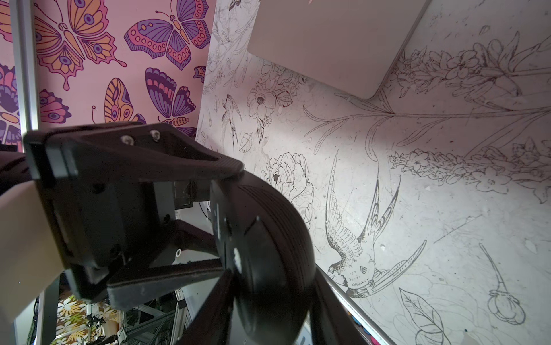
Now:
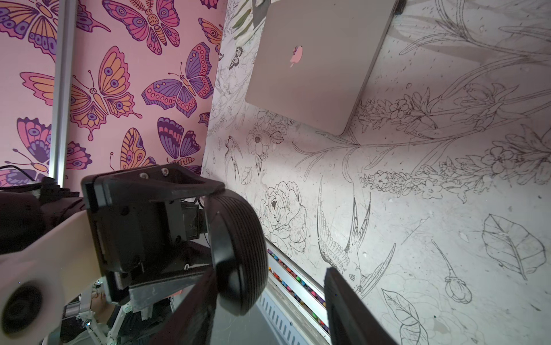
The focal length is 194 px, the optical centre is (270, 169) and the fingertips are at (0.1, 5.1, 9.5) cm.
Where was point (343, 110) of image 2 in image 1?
[379, 66]
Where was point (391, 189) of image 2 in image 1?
[431, 175]
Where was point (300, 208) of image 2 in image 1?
[306, 185]
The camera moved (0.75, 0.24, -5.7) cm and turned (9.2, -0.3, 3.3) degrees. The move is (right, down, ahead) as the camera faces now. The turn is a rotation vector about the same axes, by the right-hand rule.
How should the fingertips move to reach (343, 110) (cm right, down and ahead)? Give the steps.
Same point in image 1: (379, 66)
Lens distortion: small
Corrected for the turn = (379, 66) rotated by (-9.2, 0.3, -3.3) degrees = (368, 97)
Shift in x = 368 − 343 = 25 px
Pixels from centre = 368 − 270 = 98 px
Depth = (focal length × move right − pixels from centre × move ahead) / shift = (194 × 0.75 − 98 × (-5.7)) / 25 = (145.5 − (-558.6)) / 25 = 704.1 / 25 = 28.2 cm
Right of the camera ≈ 10.6 cm
Down from the camera ≈ -7.9 cm
Offset = (right, down, depth) − fingertips = (10.6, -7.9, 28.2) − (0.1, 5.1, 9.5) = (10.5, -13.0, 18.7) cm
Between the fingers? no
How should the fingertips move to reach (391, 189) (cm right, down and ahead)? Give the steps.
Same point in image 1: (431, 175)
Lens distortion: small
Corrected for the turn = (431, 175) rotated by (-9.2, 0.3, -3.3) degrees = (436, 197)
Shift in x = 436 − 391 = 45 px
Pixels from centre = 436 − 270 = 166 px
Depth = (focal length × move right − pixels from centre × move ahead) / shift = (194 × 0.75 − 166 × (-5.7)) / 45 = (145.5 − (-946.2)) / 45 = 1091.7 / 45 = 24.3 cm
Right of the camera = (x − centre x) × depth / focal length = (391 − 270) × 24.3 / 194 = 15.2 cm
Down from the camera = (y − centre y) × depth / focal length = (189 − 169) × 24.3 / 194 = 2.5 cm
Offset = (right, down, depth) − fingertips = (15.2, 2.5, 24.3) − (0.1, 5.1, 9.5) = (15.1, -2.6, 14.8) cm
Between the fingers? no
